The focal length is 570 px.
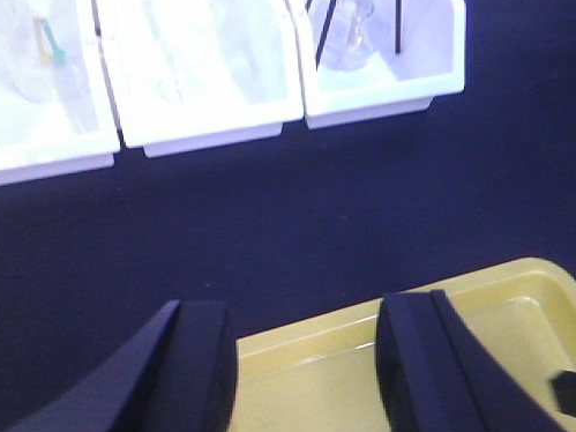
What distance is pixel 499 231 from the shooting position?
0.521 m

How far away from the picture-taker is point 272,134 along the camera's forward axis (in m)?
0.553

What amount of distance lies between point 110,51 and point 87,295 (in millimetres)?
197

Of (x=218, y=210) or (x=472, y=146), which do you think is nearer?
(x=218, y=210)

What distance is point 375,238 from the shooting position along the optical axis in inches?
20.07

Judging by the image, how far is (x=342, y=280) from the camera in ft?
1.601

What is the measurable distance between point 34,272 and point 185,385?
0.433m

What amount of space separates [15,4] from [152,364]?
0.546 m

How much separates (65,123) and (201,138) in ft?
0.436

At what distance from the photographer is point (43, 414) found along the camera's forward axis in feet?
0.264

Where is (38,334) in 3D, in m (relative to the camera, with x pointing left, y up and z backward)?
(0.194, -0.092, -0.457)

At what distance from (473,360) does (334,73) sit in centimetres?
52.1

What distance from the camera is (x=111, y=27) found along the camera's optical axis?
0.460m

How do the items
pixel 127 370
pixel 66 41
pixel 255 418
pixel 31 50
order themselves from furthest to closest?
1. pixel 31 50
2. pixel 66 41
3. pixel 255 418
4. pixel 127 370

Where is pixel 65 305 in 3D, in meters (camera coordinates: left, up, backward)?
(0.179, -0.072, -0.469)

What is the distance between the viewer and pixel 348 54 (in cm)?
57.8

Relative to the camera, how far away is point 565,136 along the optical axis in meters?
0.581

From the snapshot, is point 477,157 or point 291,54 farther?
point 477,157

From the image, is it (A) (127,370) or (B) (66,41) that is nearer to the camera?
(A) (127,370)

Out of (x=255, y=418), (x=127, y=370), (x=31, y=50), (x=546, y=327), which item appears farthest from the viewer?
(x=31, y=50)

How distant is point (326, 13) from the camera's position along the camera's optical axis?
0.523 meters

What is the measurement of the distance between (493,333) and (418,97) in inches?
8.60

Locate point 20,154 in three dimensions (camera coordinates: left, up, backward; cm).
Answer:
(21.2, 4.9, -45.8)
